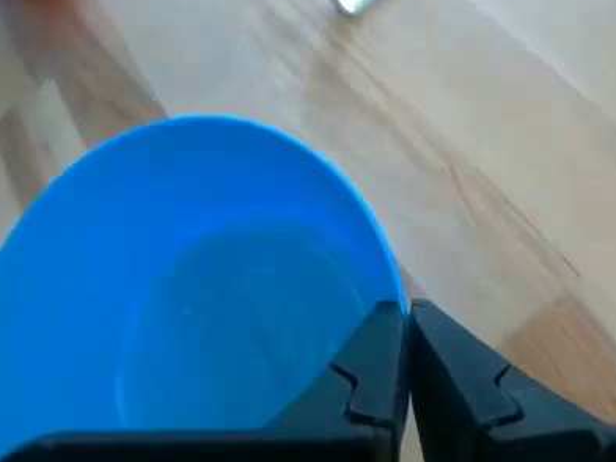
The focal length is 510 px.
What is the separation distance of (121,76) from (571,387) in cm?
24.9

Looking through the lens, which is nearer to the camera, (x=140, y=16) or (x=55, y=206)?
(x=55, y=206)

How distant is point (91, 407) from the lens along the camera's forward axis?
14.5cm

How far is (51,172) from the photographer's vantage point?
27.1 cm

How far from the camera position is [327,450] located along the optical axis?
0.120 feet

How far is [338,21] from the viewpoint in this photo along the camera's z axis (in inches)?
9.27

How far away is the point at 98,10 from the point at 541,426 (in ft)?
1.042

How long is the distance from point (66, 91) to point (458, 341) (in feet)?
0.883

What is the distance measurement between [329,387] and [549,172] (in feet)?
0.462

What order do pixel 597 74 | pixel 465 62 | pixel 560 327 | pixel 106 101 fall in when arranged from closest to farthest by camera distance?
pixel 560 327, pixel 597 74, pixel 465 62, pixel 106 101

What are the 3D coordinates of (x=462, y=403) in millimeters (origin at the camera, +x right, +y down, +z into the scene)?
(20, 22, 66)

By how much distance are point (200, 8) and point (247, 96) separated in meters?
0.067

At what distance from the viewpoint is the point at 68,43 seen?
302 millimetres

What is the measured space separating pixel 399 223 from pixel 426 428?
112 mm

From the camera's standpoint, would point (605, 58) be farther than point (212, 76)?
No

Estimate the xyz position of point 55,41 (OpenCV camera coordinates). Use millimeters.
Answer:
(-139, -105, 306)

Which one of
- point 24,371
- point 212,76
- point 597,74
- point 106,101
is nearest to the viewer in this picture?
point 24,371

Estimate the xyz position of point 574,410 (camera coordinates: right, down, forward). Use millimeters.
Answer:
(33, 22, 61)

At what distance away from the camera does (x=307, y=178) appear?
0.433 feet

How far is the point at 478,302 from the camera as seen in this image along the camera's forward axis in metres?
0.171

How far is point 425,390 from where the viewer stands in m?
0.085

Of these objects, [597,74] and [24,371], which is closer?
[24,371]

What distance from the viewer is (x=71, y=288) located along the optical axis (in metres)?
0.147
